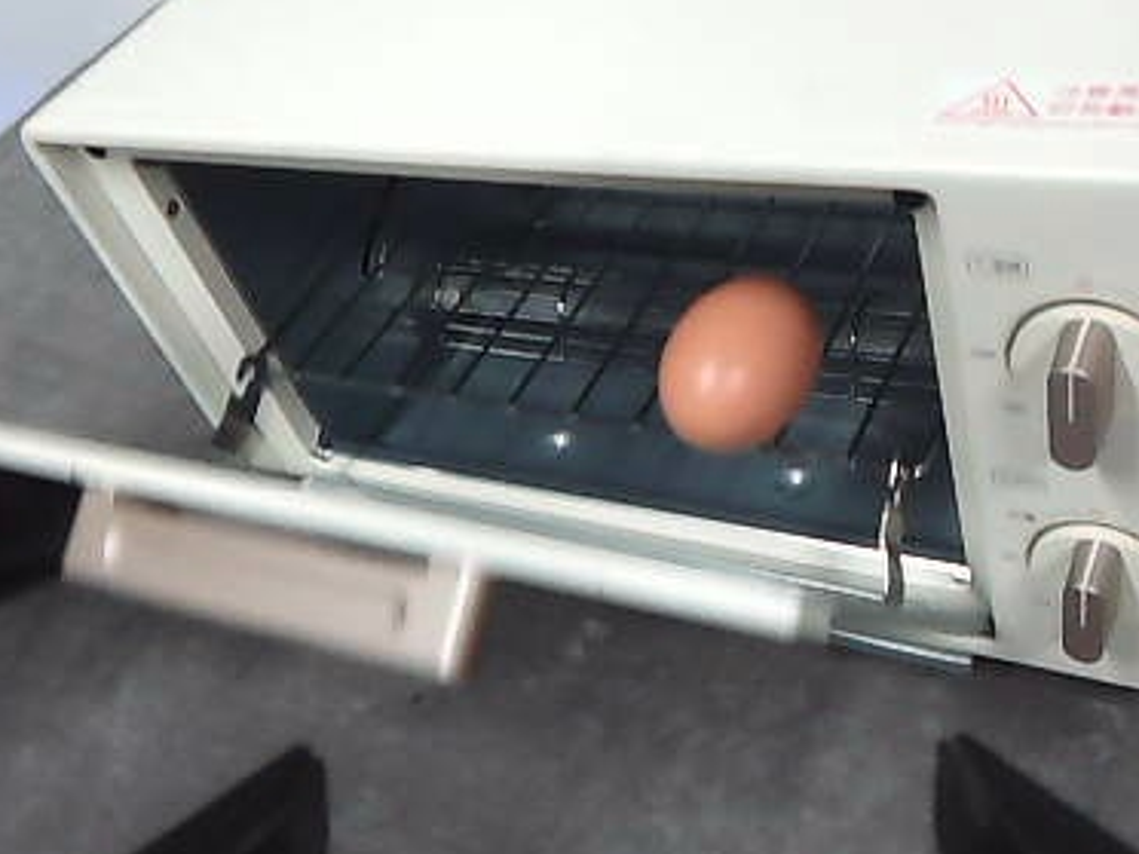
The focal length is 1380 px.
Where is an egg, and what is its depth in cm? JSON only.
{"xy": [742, 350], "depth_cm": 39.1}
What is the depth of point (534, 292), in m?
0.590
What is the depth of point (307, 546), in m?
0.395
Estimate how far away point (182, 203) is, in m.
0.459
